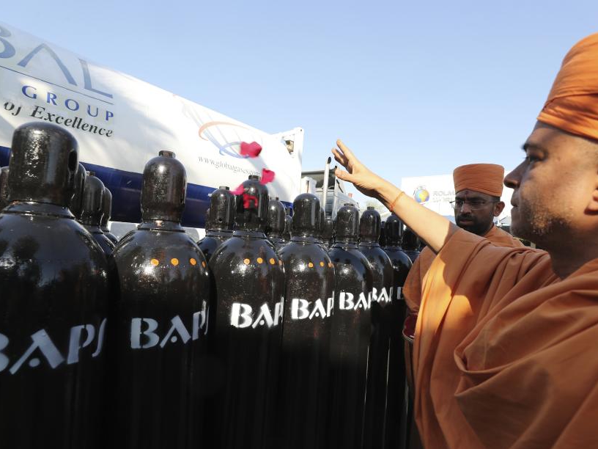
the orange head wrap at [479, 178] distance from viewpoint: 204.1 centimeters
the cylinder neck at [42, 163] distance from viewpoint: 82.7 centimeters
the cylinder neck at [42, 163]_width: 11.6 centimeters
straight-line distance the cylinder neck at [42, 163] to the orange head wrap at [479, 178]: 168.3 centimeters
